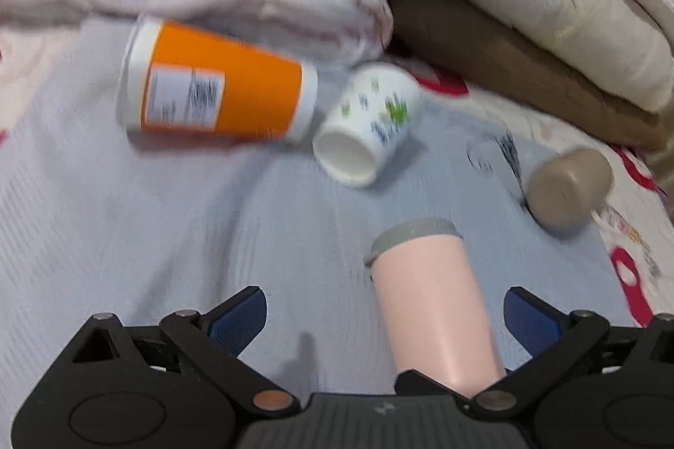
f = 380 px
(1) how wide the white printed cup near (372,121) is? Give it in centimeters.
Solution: 6.0 centimeters
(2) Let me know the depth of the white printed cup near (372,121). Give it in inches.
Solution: 10.8 inches
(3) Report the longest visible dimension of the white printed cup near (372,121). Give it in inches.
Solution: 4.2 inches
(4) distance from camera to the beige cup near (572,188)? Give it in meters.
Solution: 0.341 meters
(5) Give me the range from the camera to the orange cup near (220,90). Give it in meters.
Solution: 0.226 meters
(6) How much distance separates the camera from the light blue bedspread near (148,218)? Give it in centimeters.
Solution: 21.0 centimeters
